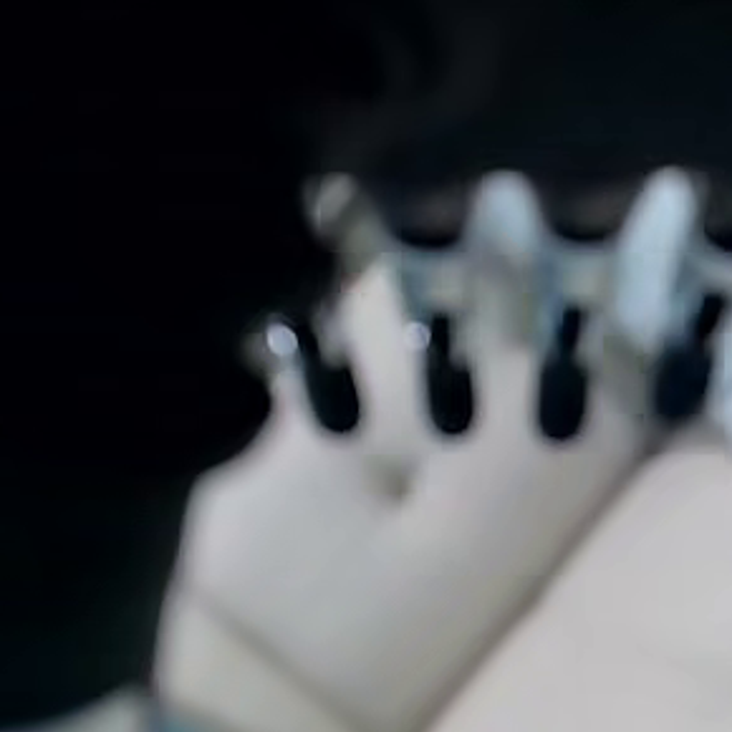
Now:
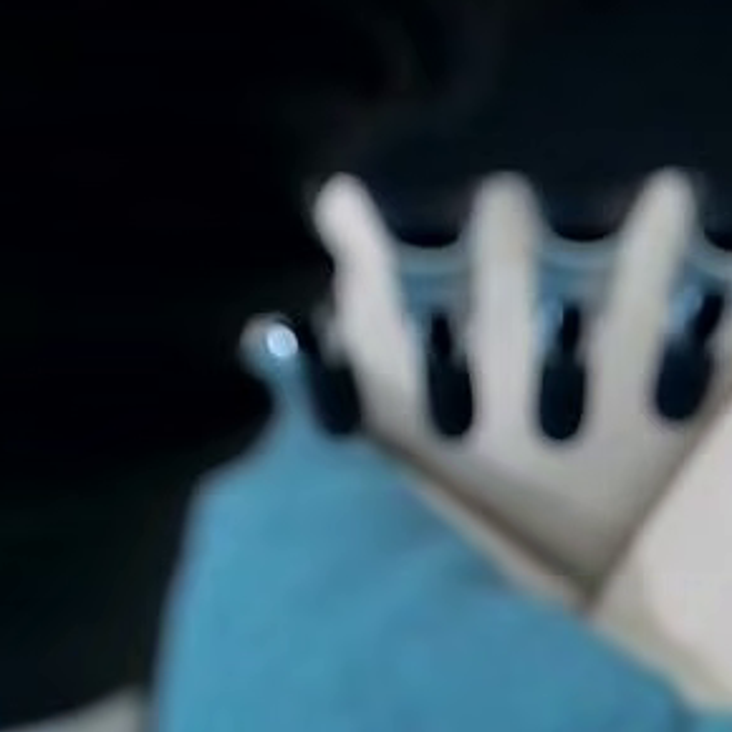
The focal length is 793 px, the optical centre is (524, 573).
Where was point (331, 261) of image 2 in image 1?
on the gripper
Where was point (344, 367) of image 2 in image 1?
on the gripper
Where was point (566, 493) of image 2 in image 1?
[367, 697]
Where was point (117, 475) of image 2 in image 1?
on the gripper
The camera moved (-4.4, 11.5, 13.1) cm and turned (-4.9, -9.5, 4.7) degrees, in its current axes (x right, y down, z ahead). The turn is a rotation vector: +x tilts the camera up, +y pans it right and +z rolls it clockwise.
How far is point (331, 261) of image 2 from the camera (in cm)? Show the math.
In image 1: it moves with the camera, so can't triangulate
Depth by eye ≈ 5.9 cm
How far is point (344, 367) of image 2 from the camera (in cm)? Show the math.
In image 1: it moves with the camera, so can't triangulate
Depth by eye ≈ 14.7 cm
